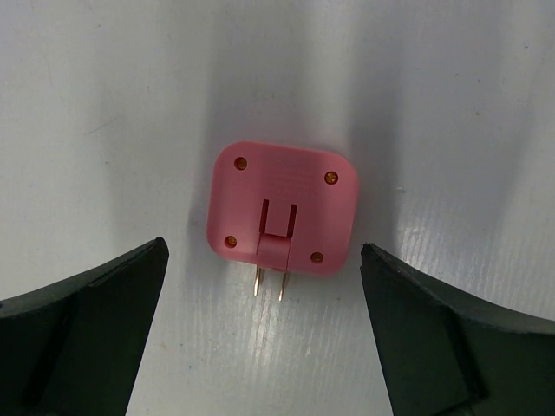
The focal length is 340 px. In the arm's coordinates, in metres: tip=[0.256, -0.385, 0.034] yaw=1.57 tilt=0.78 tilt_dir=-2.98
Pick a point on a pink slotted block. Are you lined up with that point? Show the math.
Pink slotted block: pixel (284, 214)
Where the gripper would land, going straight down: (264, 248)
Error right in the picture ≈ 0.008 m
Error up in the picture ≈ 0.016 m
Picture right, in the arm's axes = (cos(yaw), sin(yaw)) = (cos(1.57), sin(1.57)) = (0.001, 1.000)
Picture up, in the arm's axes = (-sin(yaw), cos(yaw)) = (-1.000, 0.001)
Move = error right × picture right + error up × picture up = 0.008 × (0.001, 1.000) + 0.016 × (-1.000, 0.001) = (-0.016, 0.008) m
New position = tip + move = (0.256, -0.385) + (-0.016, 0.008) = (0.240, -0.377) m
Length of the move = √((-0.016)² + 0.008²) = 0.018 m
Lined up (within 0.02 m)? 0.018 < 0.02, so yes
